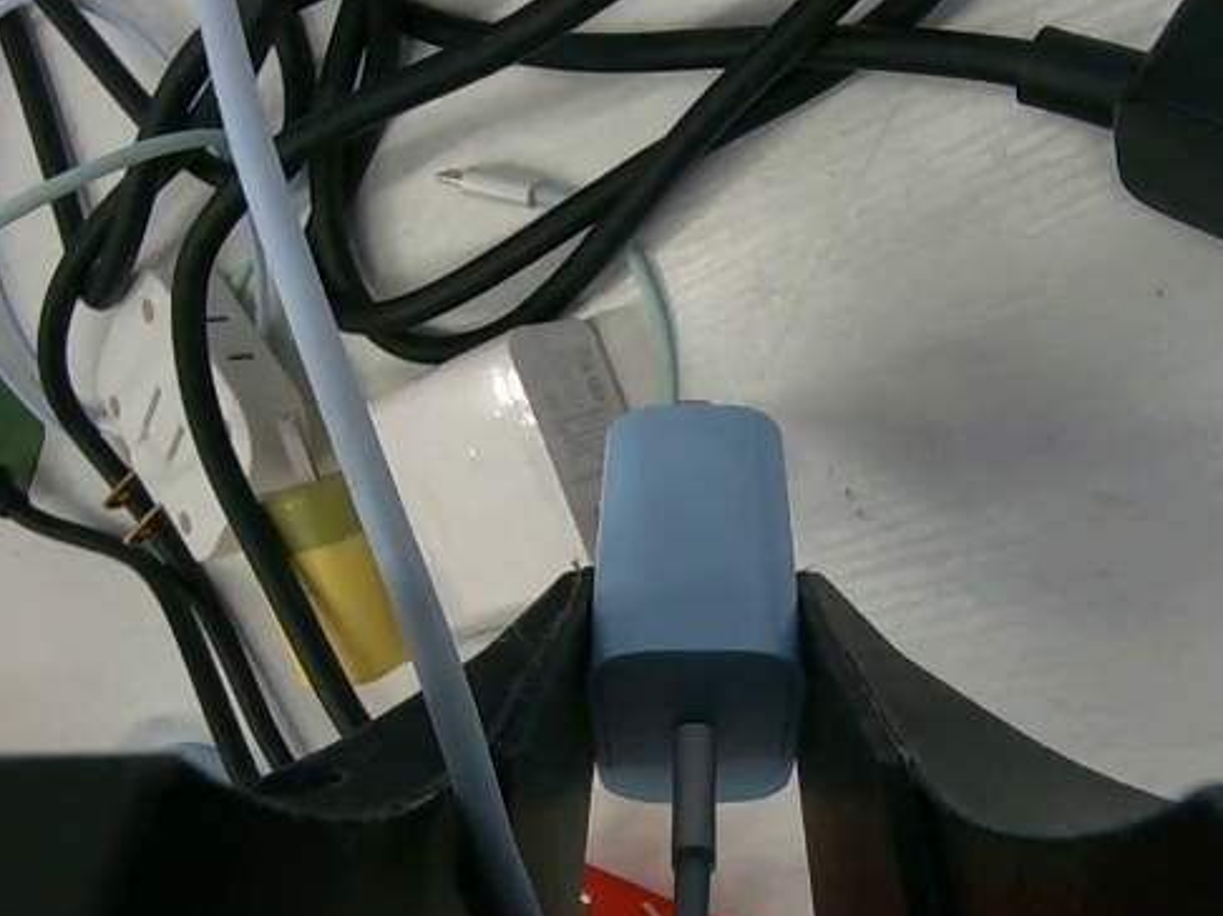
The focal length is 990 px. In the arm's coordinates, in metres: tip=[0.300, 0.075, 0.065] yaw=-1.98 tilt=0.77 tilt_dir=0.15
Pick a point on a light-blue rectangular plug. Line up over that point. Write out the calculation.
Light-blue rectangular plug: pixel (693, 549)
Going straight down, the gripper lands at: (824, 505)
Gap right in the image ≈ 0.006 m, after correcting for the viewing angle (in raw pixels, the point is left of the landing spot)
Gap up in the image ≈ 0.011 m, after correcting for the viewing angle (in raw pixels, the point is below the landing spot)
Image right, in the arm's axes = (cos(yaw), sin(yaw)) = (cos(-1.98), sin(-1.98)) = (-0.398, -0.917)
Image up, in the arm's axes = (-sin(yaw), cos(yaw)) = (0.917, -0.398)
Move = gap right × image right + gap up × image up = 0.006 × (-0.398, -0.917) + 0.011 × (0.917, -0.398) = (0.008, -0.010) m
New position = tip + move = (0.300, 0.075) + (0.008, -0.010) = (0.308, 0.065) m
Distance to move = √(0.008² + (-0.010)²) = 0.013 m
Lined up to begin with (within 0.02 m)? 0.013 < 0.02, so yes
